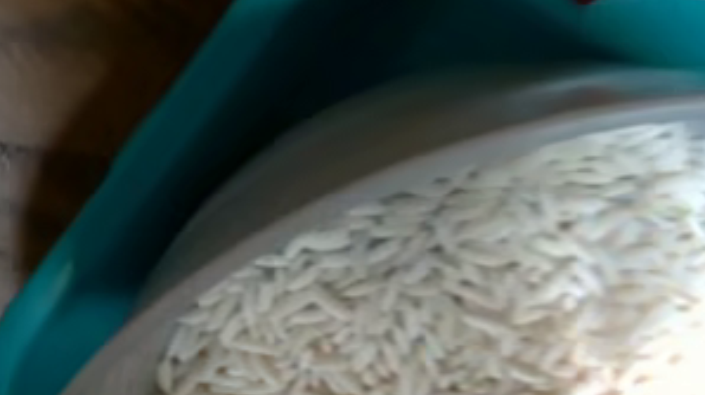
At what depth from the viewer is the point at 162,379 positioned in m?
0.10

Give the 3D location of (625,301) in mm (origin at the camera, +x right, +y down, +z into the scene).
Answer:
(36, 14, 107)

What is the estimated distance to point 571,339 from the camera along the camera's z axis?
108mm

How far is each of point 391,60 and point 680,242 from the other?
0.147 feet

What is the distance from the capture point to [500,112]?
8.6cm

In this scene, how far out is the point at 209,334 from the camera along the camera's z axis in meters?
0.10

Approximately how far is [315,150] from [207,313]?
1.14 inches

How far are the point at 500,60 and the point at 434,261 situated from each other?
0.03 m

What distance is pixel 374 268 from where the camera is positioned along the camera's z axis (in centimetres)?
10.2

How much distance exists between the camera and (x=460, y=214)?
3.95 inches

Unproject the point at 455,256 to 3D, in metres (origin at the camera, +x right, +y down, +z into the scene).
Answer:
(0.013, 0.008, 0.102)

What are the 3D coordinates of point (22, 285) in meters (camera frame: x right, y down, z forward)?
(-0.048, 0.013, 0.109)

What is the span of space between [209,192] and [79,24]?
2.7cm

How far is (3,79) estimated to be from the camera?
3.73 inches

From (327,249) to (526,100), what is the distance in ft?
0.10

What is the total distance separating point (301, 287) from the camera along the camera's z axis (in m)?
0.10

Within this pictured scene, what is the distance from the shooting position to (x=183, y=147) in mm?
99
